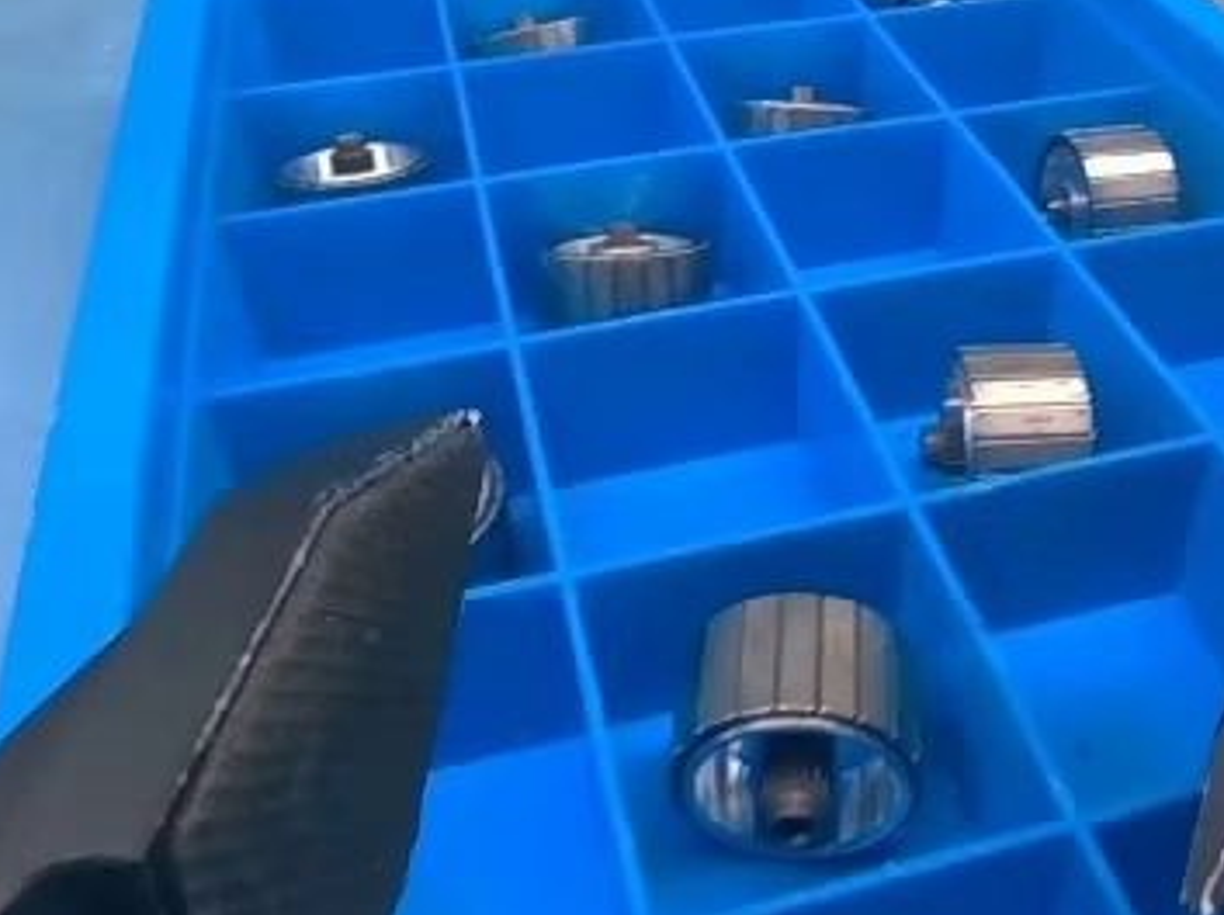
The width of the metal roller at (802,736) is 3.1 centimetres.
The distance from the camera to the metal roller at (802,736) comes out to 18.5 centimetres.
